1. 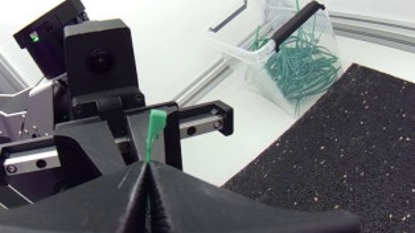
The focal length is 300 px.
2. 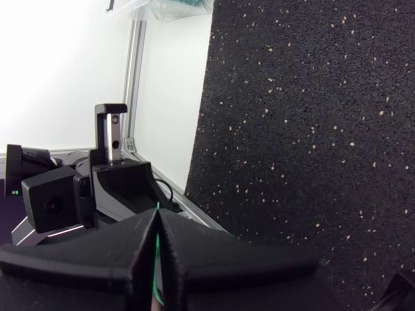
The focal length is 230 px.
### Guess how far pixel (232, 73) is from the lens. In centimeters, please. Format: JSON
{"answer_cm": 40.1}

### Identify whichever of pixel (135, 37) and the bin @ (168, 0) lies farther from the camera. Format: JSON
{"answer": "pixel (135, 37)"}

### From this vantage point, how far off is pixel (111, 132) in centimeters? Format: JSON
{"answer_cm": 16.2}

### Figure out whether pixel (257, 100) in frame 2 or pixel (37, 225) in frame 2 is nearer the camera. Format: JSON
{"answer": "pixel (37, 225) in frame 2"}

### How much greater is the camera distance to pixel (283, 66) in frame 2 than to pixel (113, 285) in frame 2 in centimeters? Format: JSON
{"answer_cm": 28.6}

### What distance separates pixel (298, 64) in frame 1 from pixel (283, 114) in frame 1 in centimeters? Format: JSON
{"answer_cm": 11.6}

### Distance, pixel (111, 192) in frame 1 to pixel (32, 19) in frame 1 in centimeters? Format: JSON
{"answer_cm": 75.8}

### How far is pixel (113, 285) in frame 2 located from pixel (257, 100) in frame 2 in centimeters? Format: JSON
{"answer_cm": 36.7}

